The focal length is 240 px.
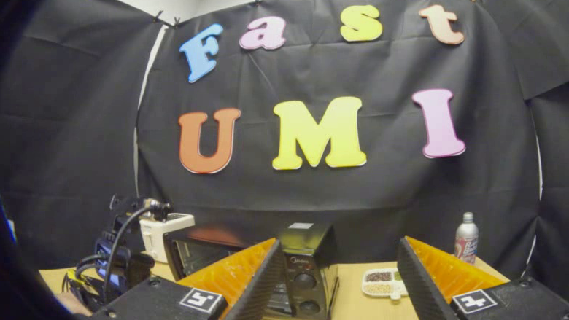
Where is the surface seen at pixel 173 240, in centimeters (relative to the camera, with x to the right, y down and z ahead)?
(-26.2, 20.5, 46.3)

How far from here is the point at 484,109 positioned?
2.180 ft

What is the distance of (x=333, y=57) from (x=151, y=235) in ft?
3.43

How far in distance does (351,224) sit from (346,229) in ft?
0.09

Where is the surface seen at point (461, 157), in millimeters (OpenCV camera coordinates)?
(645, -6, 685)

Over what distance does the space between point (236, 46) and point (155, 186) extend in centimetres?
87.9

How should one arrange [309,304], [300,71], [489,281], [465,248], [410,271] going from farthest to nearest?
[300,71]
[465,248]
[309,304]
[410,271]
[489,281]

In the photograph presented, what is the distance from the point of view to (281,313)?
0.37 metres

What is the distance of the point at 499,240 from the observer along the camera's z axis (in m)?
0.57

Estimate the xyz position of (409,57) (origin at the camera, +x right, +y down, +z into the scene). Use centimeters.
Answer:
(49.8, -49.2, 78.4)

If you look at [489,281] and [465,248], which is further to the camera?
[465,248]

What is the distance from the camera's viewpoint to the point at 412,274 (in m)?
0.10

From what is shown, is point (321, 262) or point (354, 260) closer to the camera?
point (321, 262)

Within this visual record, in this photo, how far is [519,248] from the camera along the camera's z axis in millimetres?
510

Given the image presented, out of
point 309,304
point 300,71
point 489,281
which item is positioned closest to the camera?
point 489,281

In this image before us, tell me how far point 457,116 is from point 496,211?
46.2 cm

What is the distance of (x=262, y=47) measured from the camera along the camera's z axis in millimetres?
980

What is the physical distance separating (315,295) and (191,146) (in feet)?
2.89

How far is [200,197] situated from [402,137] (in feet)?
2.87

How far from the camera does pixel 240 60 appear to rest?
99.8 cm

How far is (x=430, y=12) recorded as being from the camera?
771 millimetres

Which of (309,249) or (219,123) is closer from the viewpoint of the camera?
(309,249)

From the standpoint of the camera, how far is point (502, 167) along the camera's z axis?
1.982 feet
